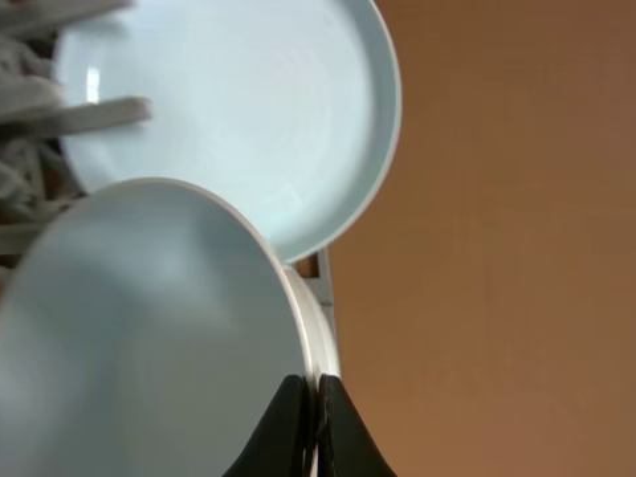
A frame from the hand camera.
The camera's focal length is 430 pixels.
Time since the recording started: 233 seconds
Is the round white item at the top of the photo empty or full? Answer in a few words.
it is empty
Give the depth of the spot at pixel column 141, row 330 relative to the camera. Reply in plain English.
It's about 15 cm away.
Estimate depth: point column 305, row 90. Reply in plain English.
Depth: 25 cm.
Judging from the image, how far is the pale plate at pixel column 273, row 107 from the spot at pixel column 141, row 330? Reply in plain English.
Roughly 15 cm.
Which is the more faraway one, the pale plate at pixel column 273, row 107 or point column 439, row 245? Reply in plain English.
Point column 439, row 245 is more distant.
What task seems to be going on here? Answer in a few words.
handling dishes at a rack
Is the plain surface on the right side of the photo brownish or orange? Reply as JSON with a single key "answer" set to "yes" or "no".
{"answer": "yes"}
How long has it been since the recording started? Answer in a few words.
233 seconds
